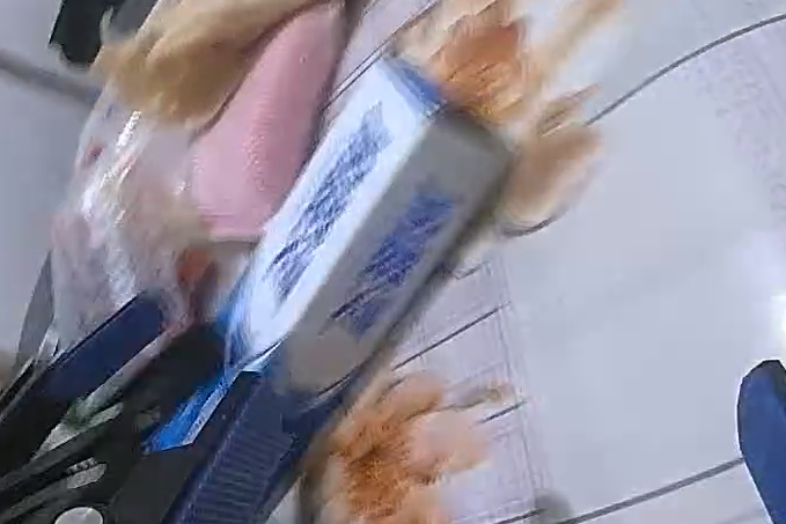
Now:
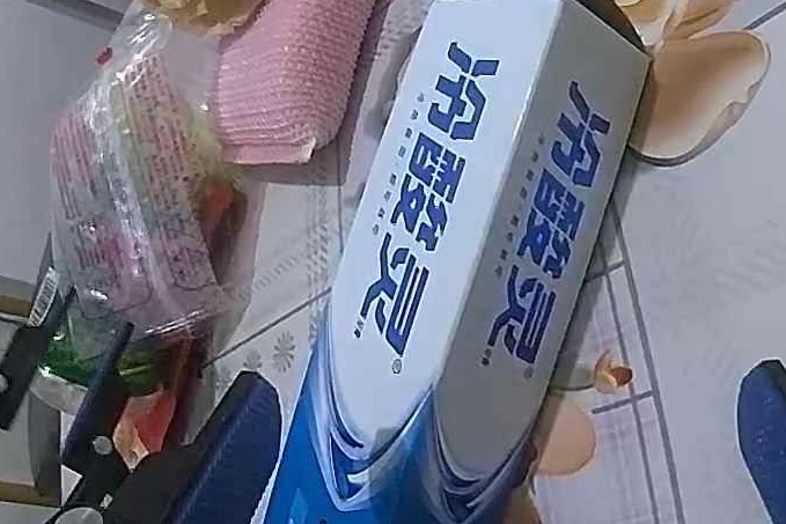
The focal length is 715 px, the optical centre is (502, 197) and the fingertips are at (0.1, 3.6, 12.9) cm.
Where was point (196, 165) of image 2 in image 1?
[176, 242]
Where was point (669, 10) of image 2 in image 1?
[533, 111]
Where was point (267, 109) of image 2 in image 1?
[234, 194]
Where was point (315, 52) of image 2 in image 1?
[270, 146]
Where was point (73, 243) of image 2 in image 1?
[74, 316]
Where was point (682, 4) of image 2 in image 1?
[543, 105]
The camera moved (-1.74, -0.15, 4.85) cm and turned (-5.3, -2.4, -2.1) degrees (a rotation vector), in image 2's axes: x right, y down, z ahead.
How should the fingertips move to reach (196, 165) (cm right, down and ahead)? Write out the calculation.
In image 1: (176, 242)
Lens distortion: too large to triangulate
Depth ≈ 25.9 cm
Right of the camera ≈ -11.9 cm
Down from the camera ≈ -1.2 cm
From the fingertips = (right, down, depth) − fingertips = (-11.9, -1.2, 25.9) − (0.1, 3.6, 12.9) = (-12.0, -4.8, 13.0) cm
Between the fingers? no
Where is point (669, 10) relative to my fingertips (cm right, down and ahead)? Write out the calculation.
In image 1: (533, 111)
Lens distortion: small
Corrected for the turn = (533, 111) rotated by (5.3, 2.4, 2.1) degrees = (568, 44)
Parallax in x = 568 − 669 = -101 px
Pixels from centre = 568 − 502 = 66 px
Depth = (focal length × move right − pixels from centre × move ahead) / parallax = (715 × (-1.74) − 66 × 4.85) / (-101) = (-1244.1 − 320.1) / (-101) = -1564.2 / (-101) = 15.5 cm
Right of the camera ≈ 3.8 cm
Down from the camera ≈ -4.2 cm
From the fingertips = (right, down, depth) − fingertips = (3.8, -4.2, 15.5) − (0.1, 3.6, 12.9) = (3.7, -7.8, 2.6) cm
Between the fingers? no
